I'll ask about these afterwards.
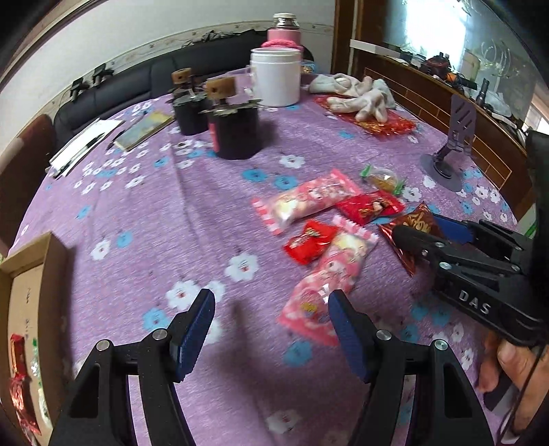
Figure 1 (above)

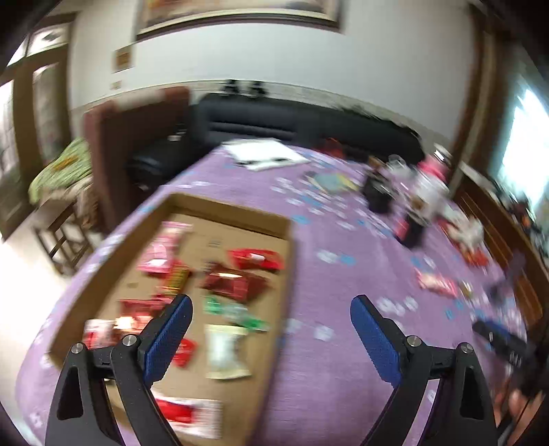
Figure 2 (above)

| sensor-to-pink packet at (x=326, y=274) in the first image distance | 12.9 cm |
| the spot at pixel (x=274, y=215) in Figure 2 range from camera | 29.9 cm |
